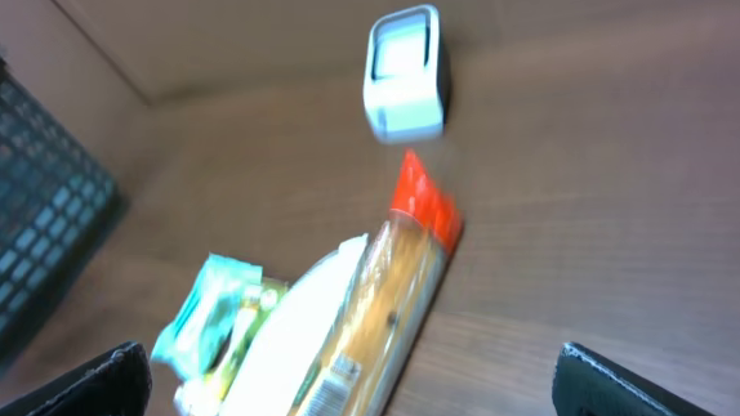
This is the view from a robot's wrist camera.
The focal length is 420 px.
[request] Please tell me the depth of the long packet at (384, 303) as seen from the camera.
(A) 89 mm (B) 169 mm (C) 320 mm
[reply] C
[request] Pixel (674, 147) and pixel (400, 137): how much farther off is the second one?
(A) 51 mm (B) 154 mm (C) 89 mm (D) 29 mm
[reply] B
[request] Depth to pixel (108, 90), please.
(A) 1584 mm (B) 925 mm
[reply] B
[request] Between the scanner at (406, 71) and pixel (530, 274), what's closest to the camera?
(A) pixel (530, 274) (B) the scanner at (406, 71)
[reply] A
[request] Give the depth of pixel (98, 293) relative to the camera.
(A) 571 mm (B) 1181 mm
[reply] A
[request] Hey, which is nearer the camera, pixel (129, 175) or pixel (705, 193)?
(A) pixel (705, 193) (B) pixel (129, 175)
[reply] A
[request] Length of the straight line joining the long packet at (384, 303) and the scanner at (406, 71)?
(A) 413 mm (B) 276 mm
[reply] B
